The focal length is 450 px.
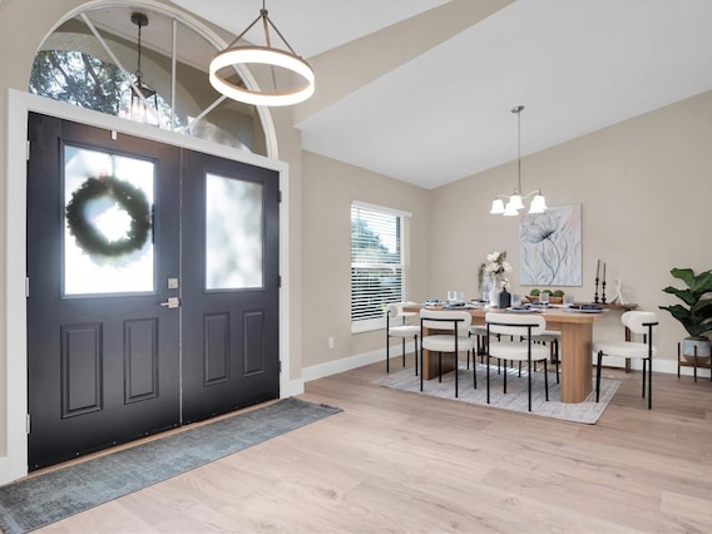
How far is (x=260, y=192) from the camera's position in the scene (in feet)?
13.7

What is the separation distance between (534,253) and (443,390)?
270 centimetres

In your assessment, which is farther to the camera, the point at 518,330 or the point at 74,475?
the point at 518,330

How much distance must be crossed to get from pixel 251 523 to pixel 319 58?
12.6 feet

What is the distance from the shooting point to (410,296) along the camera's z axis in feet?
22.1

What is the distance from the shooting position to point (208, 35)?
3753 millimetres

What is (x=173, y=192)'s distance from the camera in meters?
3.53

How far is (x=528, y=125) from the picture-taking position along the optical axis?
208 inches

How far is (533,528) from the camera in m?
2.08

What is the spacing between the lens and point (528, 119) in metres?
5.12

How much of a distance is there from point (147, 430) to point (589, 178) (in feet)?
18.7

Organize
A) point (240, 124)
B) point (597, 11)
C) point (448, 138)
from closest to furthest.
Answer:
point (597, 11) → point (240, 124) → point (448, 138)

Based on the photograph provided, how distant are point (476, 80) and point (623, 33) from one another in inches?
48.1

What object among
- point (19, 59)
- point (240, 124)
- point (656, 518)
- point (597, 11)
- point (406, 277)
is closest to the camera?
point (656, 518)

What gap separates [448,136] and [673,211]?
281 cm

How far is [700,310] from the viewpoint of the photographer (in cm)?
466

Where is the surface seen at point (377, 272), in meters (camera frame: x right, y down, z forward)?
(0.31, 0.08, 6.24)

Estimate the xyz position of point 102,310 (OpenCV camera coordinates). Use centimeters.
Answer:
(-172, 29, 310)

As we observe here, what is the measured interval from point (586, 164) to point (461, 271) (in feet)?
7.47

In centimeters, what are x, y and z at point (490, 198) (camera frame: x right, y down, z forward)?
(201, -102, 662)

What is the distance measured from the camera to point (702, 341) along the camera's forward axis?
15.3ft

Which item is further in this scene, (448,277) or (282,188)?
(448,277)

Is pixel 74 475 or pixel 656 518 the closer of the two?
pixel 656 518
